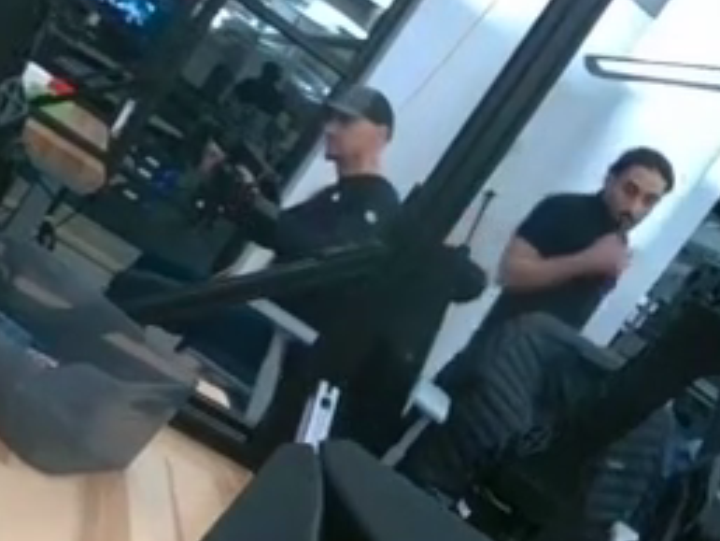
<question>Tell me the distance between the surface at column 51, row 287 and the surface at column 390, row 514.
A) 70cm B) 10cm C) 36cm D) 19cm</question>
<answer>A) 70cm</answer>
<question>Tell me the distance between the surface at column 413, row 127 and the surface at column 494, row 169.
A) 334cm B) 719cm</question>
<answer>A) 334cm</answer>
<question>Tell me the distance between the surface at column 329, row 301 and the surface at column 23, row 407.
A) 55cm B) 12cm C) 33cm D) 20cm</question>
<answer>C) 33cm</answer>
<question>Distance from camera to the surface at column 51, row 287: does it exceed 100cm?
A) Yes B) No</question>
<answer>B) No</answer>
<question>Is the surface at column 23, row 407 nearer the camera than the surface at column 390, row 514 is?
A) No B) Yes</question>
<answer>A) No</answer>
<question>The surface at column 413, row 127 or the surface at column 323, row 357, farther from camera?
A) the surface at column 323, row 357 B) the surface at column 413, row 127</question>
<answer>B) the surface at column 413, row 127</answer>
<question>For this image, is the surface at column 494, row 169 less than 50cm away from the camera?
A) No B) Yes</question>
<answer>A) No</answer>
